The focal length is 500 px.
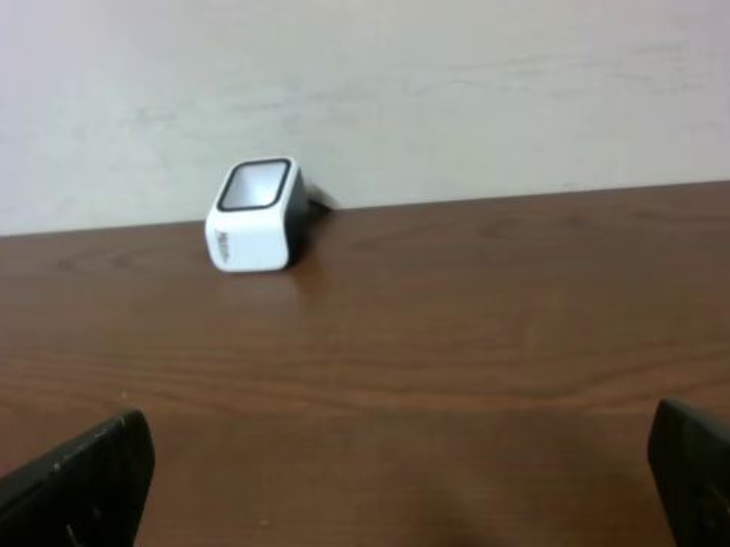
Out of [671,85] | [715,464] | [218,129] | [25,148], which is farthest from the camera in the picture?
[25,148]

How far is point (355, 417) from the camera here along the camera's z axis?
0.33m

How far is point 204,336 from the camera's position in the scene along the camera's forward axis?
450mm

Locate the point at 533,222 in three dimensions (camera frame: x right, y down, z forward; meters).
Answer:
(0.183, -0.055, 0.527)

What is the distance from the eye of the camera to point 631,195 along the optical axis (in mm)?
544

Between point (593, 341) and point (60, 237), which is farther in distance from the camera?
point (60, 237)

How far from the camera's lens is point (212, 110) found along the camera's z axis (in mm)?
613

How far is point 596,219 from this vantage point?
50.9 cm

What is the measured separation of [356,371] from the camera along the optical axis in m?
0.37

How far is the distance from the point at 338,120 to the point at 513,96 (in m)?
0.20

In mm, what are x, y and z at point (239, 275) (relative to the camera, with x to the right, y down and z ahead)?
(-133, 2, 537)

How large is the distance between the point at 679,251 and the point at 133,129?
643 millimetres

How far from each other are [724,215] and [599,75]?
193 millimetres

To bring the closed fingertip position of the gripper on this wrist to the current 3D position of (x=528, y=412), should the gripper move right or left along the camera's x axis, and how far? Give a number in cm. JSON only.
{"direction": "right", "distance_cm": 9.9}

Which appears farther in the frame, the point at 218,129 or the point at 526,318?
the point at 218,129

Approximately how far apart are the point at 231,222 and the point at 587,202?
0.39 m

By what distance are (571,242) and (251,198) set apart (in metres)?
0.33

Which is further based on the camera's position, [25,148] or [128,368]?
[25,148]

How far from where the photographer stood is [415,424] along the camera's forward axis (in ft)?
1.04

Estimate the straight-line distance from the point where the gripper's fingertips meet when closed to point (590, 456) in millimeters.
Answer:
227

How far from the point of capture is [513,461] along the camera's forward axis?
0.920 feet

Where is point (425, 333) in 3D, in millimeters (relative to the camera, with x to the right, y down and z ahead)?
(49, 48, 395)

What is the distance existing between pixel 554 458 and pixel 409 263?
0.26m

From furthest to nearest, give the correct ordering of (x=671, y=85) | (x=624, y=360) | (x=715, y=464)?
(x=671, y=85) > (x=624, y=360) > (x=715, y=464)

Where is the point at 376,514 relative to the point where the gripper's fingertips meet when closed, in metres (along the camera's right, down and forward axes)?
(0.001, 0.097, 0.173)

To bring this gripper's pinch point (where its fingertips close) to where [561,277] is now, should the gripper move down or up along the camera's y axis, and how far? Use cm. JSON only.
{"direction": "up", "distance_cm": 3.1}

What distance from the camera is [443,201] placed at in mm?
615
